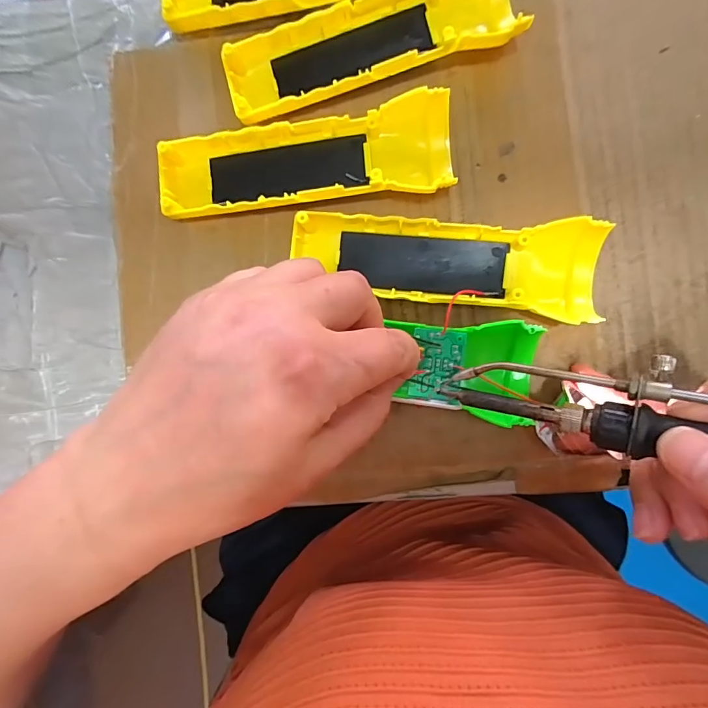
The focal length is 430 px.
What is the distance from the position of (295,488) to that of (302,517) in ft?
0.985

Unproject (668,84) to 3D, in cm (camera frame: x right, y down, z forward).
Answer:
(17.5, -14.9, 23.7)

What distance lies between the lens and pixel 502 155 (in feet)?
0.795

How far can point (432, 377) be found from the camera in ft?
0.713

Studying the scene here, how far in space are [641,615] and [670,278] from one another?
17.1cm

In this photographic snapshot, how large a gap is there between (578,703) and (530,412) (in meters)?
0.110

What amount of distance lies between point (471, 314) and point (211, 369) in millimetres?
158

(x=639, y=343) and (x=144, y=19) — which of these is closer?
(x=639, y=343)

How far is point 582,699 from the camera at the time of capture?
162 mm

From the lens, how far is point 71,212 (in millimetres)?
270

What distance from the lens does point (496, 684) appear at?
169mm

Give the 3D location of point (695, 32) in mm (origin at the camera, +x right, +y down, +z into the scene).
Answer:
(191, -180, 238)

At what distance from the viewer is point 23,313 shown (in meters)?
0.267

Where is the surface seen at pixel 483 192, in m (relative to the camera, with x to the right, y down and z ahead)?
(0.073, -0.092, 0.243)

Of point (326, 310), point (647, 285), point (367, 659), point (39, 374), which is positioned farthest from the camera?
point (39, 374)

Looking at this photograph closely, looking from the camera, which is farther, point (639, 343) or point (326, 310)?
point (639, 343)

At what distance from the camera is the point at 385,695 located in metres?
0.168

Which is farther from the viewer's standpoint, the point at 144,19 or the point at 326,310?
the point at 144,19

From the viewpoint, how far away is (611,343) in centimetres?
23.6

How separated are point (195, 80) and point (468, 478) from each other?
28.9 cm

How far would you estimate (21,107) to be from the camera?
27.6 cm

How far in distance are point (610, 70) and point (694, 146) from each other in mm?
63

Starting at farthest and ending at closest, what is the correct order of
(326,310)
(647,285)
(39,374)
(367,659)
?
(39,374) > (647,285) > (367,659) > (326,310)
